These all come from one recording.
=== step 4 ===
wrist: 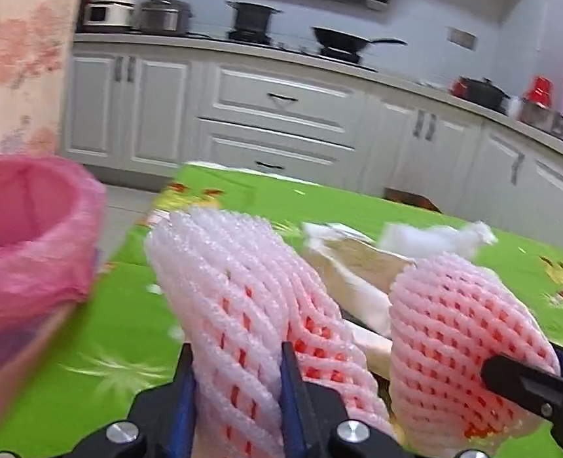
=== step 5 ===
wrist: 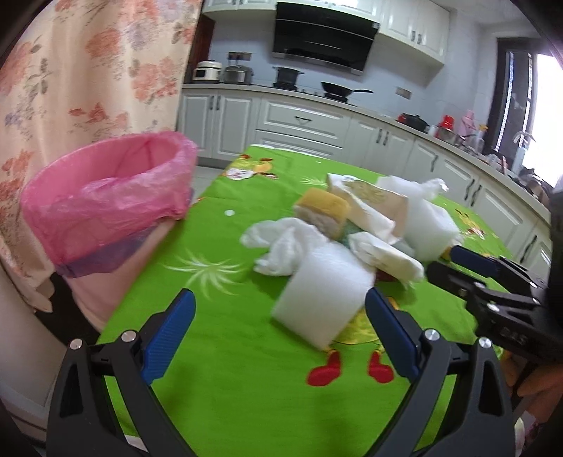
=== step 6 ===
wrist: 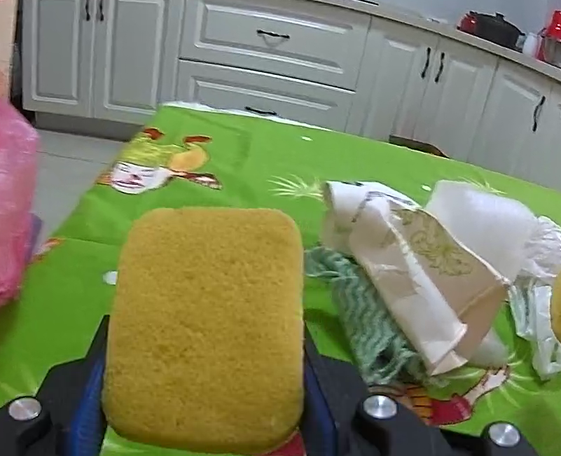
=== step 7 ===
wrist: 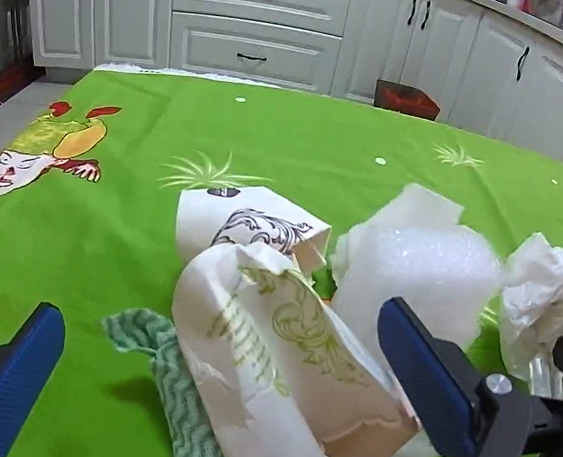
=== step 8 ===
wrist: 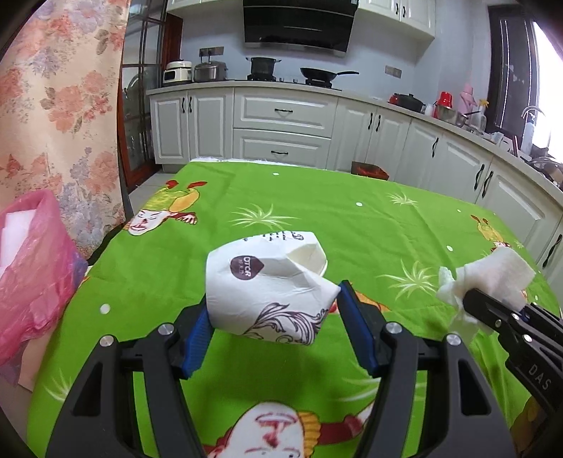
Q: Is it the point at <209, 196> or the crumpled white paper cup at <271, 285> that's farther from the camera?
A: point at <209, 196>
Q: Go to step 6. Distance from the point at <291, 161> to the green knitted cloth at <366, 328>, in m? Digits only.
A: 0.25
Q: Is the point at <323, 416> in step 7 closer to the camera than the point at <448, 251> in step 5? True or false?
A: true
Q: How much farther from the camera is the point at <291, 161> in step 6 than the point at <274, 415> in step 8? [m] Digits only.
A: 0.34
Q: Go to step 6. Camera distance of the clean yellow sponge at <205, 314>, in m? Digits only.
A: 0.10
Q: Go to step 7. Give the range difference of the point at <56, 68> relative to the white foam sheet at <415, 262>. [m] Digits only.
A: 1.46
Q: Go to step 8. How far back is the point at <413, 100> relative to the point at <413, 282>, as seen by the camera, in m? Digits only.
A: 1.10
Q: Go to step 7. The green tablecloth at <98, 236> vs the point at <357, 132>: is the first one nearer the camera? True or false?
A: true
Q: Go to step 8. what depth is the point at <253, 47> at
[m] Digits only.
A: 1.50
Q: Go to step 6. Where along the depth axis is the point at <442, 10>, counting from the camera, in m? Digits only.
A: 1.96
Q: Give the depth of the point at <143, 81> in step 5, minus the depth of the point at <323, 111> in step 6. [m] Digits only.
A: -1.37
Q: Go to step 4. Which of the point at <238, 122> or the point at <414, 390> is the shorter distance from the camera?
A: point at <414, 390>
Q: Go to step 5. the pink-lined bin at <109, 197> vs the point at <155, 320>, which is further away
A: pink-lined bin at <109, 197>
